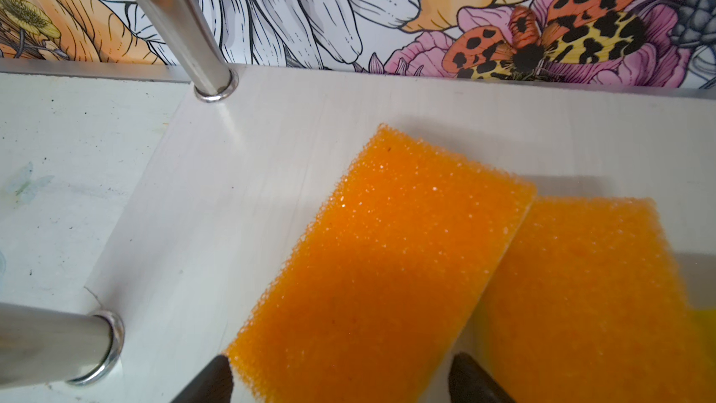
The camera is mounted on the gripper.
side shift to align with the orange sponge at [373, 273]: Right: 1.1 centimeters
